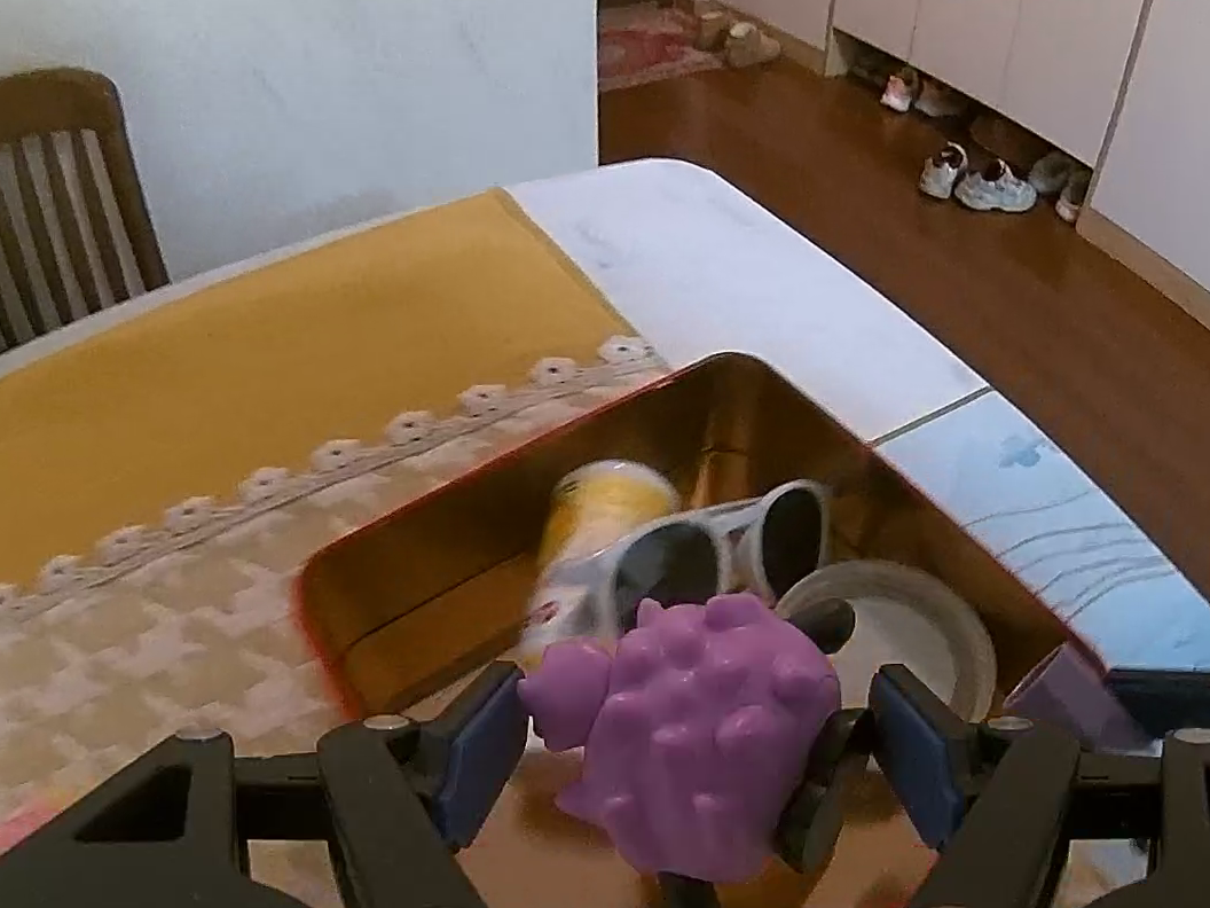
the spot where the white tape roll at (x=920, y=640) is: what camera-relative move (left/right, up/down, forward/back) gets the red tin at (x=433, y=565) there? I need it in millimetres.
Right 160 mm, down 23 mm and back 8 mm.

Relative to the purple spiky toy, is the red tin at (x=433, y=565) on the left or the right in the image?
Left.

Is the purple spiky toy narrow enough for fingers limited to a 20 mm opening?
No.

